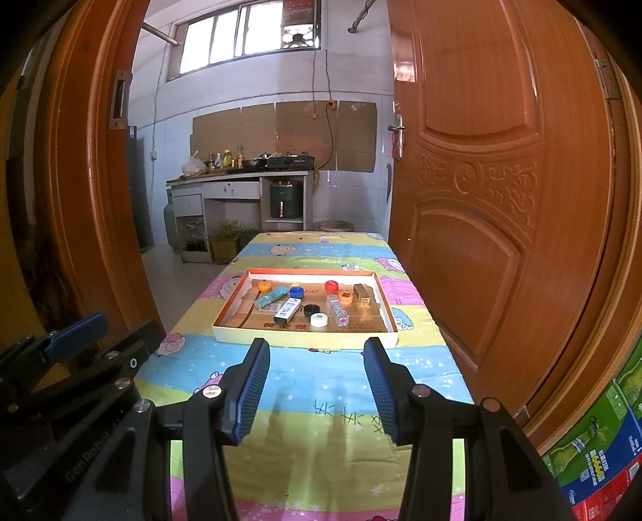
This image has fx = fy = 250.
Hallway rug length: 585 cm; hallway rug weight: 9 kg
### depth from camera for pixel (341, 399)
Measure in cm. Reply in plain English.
The depth is 29.1 cm.

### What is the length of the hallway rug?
585 cm

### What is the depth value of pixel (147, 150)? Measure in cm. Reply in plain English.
Around 202.8 cm.

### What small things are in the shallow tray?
Bottle caps, tape rolls, a small clear bottle and small blocks.

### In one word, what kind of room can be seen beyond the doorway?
Kitchen

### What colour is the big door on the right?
The door is reddish brown.

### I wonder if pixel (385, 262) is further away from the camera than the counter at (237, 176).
No

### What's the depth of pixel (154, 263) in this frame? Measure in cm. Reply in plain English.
It's roughly 205.9 cm from the lens.

